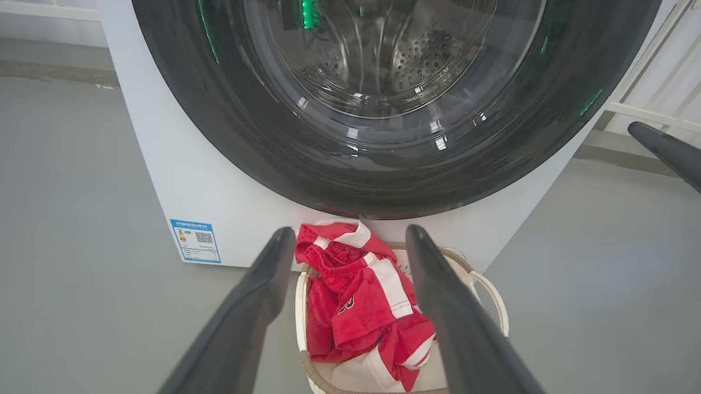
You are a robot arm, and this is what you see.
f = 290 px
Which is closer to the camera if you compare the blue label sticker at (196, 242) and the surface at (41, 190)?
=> The blue label sticker at (196, 242), it seems.
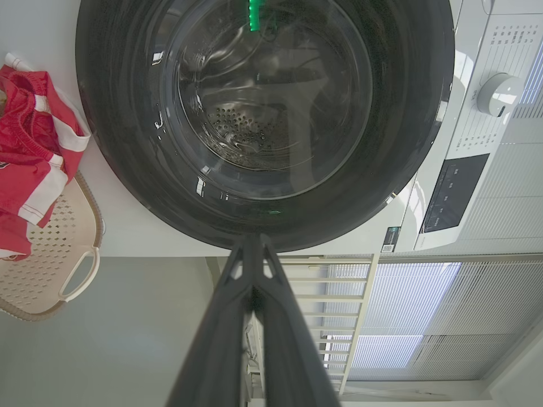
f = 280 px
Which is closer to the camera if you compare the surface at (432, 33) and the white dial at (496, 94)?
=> The surface at (432, 33), it seems.
